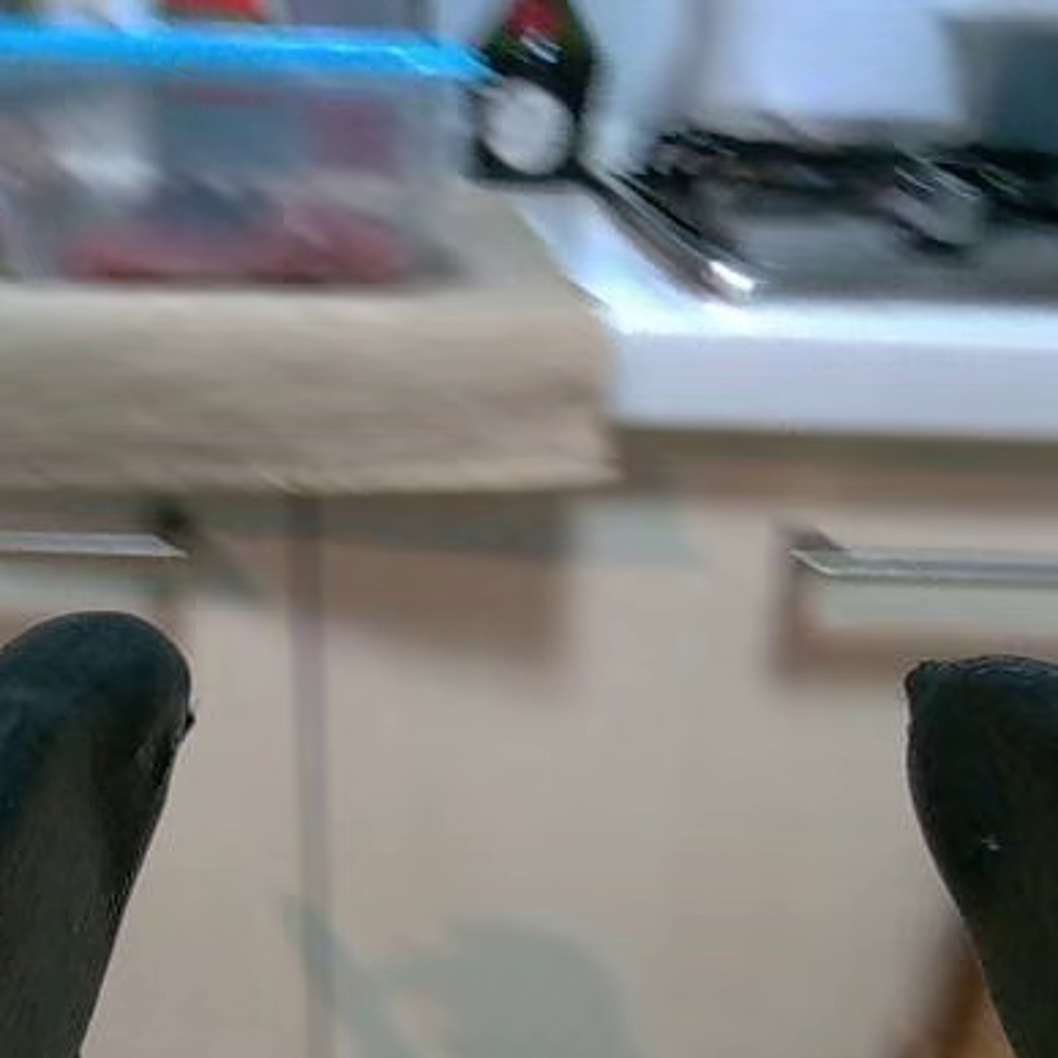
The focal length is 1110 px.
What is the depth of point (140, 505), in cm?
41.5
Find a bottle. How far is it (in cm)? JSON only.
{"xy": [533, 104], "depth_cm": 76.4}
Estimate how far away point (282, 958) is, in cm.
52.5
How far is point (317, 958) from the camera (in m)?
0.52
